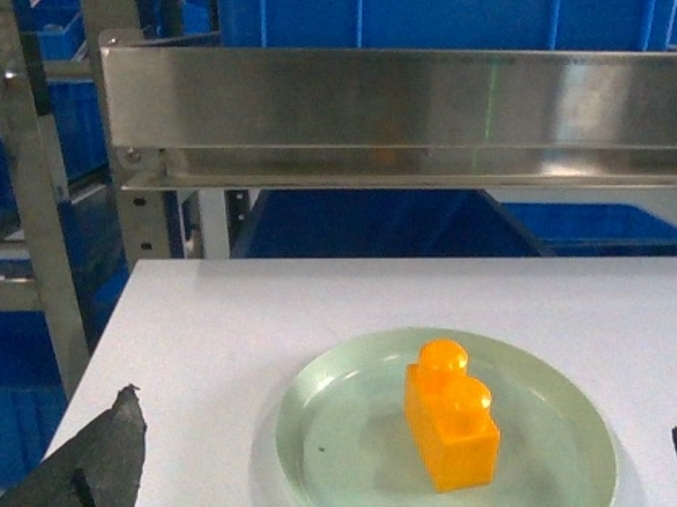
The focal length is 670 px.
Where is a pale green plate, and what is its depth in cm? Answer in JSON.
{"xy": [353, 499], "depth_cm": 33.8}
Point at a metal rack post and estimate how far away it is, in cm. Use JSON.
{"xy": [30, 143], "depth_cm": 58.3}
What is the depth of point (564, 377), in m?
0.395
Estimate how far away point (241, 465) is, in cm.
36.0
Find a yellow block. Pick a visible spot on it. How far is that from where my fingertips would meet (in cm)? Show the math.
Where the fingertips would meet: at (410, 440), depth ~ 10.0 cm
Yellow block: at (450, 415), depth ~ 32.7 cm
Ahead = object depth - fingertip depth = 32.7 - 10.0 = 22.7 cm
Right of the fingertips ~ 3.9 cm
Down from the fingertips ~ 3.9 cm
Distance = sqrt(ahead**2 + right**2 + down**2) = sqrt(22.7**2 + 3.9**2 + 3.9**2) = 23.4 cm
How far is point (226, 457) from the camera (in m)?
0.365
